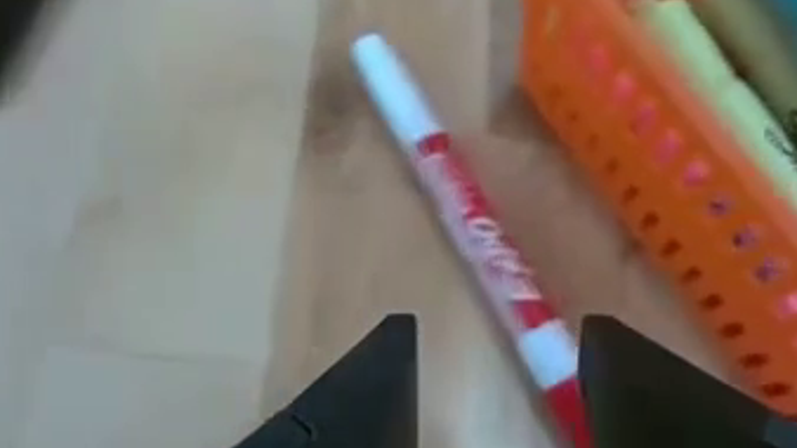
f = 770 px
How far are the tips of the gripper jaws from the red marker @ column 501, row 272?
Approximately 2 in.
